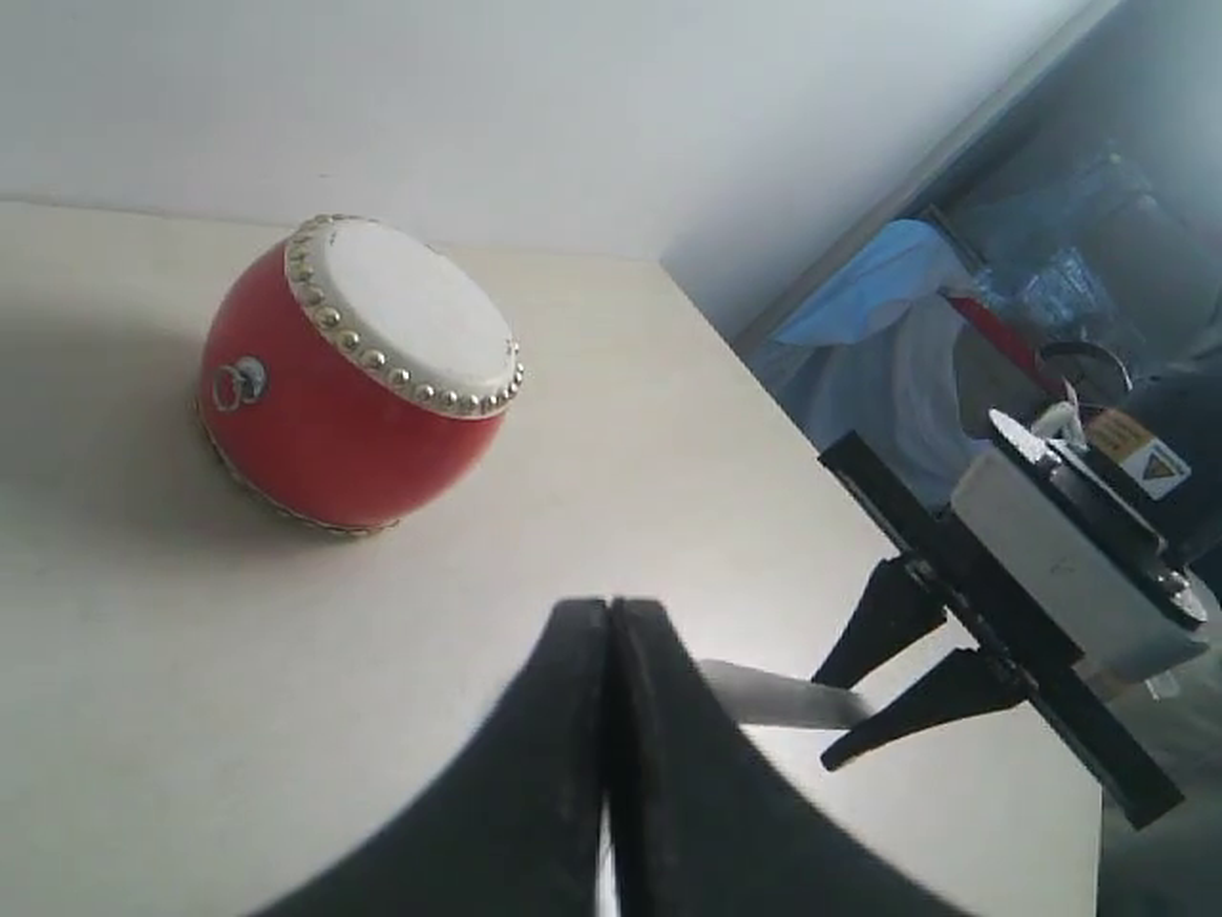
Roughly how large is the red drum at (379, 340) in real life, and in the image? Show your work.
Physical size ≈ 14.3 cm
Edge pixels: (263, 496), (443, 256)
Size in the image = √((443 - 263)² + (496 - 256)²) = 300 px
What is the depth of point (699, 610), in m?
0.63
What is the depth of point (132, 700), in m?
0.33
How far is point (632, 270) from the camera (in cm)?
100.4
